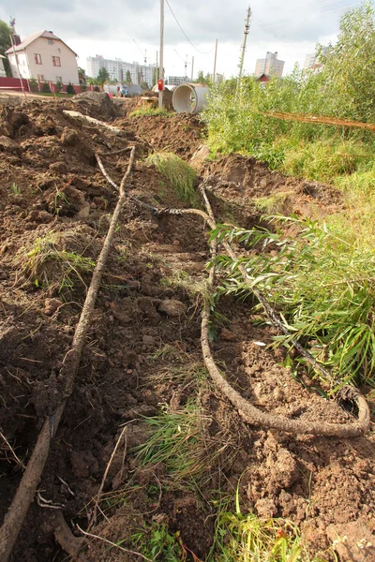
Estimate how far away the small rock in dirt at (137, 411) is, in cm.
163.8
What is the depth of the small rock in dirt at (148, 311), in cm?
221.5
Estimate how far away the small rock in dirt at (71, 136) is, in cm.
410.9
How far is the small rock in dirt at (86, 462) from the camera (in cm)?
141.3
